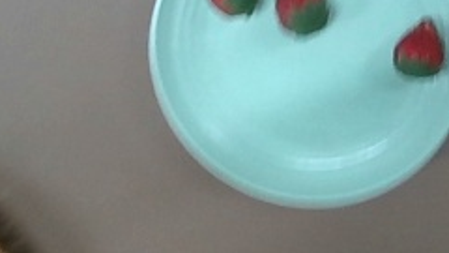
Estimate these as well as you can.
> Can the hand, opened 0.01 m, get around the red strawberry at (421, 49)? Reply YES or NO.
NO
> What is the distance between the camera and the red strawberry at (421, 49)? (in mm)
approximately 431 mm
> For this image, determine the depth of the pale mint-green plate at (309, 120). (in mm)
approximately 477 mm
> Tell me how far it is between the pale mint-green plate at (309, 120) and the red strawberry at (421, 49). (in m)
approximately 0.092 m
